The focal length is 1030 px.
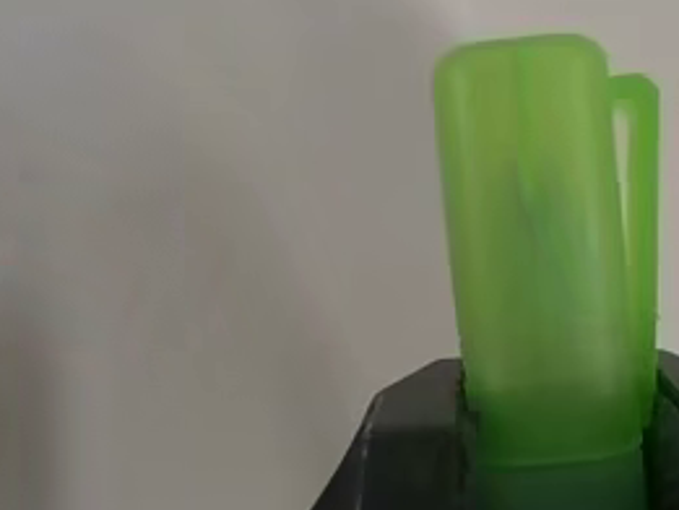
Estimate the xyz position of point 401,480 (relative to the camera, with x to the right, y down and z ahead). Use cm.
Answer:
(0.4, 1.6, 7.2)

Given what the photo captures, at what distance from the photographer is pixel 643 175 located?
8.3 centimetres

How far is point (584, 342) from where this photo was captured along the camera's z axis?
80mm

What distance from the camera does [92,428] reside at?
0.492 ft

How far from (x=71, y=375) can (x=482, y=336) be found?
0.282ft

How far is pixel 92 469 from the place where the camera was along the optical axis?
0.15 metres

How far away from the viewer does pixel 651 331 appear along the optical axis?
8.4 centimetres

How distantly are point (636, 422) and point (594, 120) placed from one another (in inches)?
0.98

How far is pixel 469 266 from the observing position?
84mm

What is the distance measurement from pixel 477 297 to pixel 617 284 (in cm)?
1.1

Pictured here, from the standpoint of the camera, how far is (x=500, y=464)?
0.08m

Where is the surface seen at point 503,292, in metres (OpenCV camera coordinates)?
(0.013, 0.003, 0.082)

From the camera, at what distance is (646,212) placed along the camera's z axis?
0.08 meters

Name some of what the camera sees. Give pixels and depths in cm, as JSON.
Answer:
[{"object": "green marker", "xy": [542, 256], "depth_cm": 8.1}]
